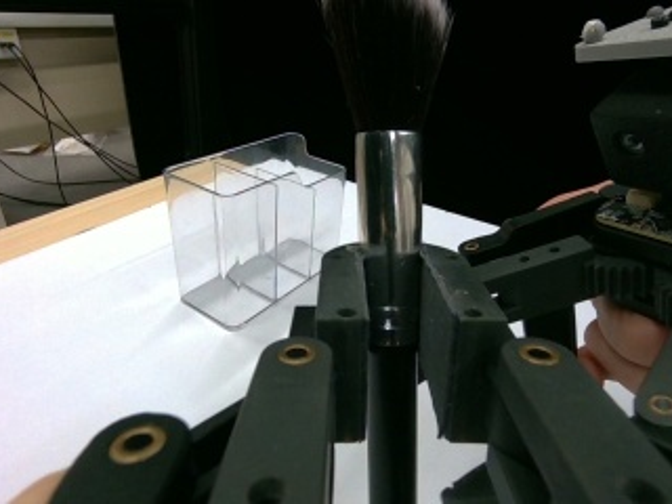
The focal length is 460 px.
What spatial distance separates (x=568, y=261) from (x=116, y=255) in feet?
1.162

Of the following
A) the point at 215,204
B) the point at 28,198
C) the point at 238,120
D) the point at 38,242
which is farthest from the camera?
the point at 28,198

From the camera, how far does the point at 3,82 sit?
1.387 metres

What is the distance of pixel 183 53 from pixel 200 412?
4.380 ft

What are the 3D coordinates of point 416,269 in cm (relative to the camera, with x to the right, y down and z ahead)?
(1.6, 0.4, 8.9)

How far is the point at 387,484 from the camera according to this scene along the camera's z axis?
0.097 metres

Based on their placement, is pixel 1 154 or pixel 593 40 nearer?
pixel 593 40

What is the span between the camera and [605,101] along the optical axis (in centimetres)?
12.6

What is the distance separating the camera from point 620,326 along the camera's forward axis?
0.144 m

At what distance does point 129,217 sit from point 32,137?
4.461 ft

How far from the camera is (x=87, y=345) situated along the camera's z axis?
11.57 inches

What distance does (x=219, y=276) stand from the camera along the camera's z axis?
30.1cm

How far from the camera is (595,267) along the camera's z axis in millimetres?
140

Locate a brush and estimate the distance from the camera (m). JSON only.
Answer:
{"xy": [387, 198], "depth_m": 0.086}

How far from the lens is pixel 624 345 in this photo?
144mm

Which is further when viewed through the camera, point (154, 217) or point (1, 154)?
point (1, 154)

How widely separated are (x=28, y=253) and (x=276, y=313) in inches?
9.68

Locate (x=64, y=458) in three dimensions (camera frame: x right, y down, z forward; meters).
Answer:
(-0.133, 0.102, 0.227)
